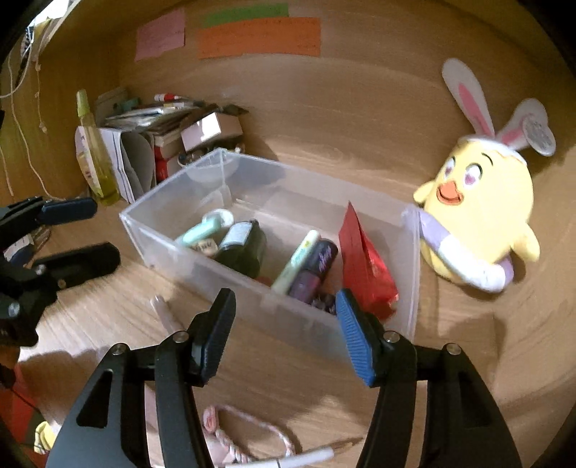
<question>Please identify which of pixel [275, 49] and pixel [412, 280] is nearest the camera.</question>
<answer>Pixel [412, 280]</answer>
<question>What is the depth value of pixel [303, 259]?</question>
<answer>22.0 cm</answer>
<question>What's the depth of pixel [284, 214] in this frame?</question>
<answer>29.5 cm</answer>
<question>Which one is more in the foreground, pixel [312, 127] or pixel [424, 313]?</question>
<answer>Pixel [424, 313]</answer>
<question>At what distance from the camera does pixel [444, 130] appear?</question>
<answer>22.4 cm</answer>
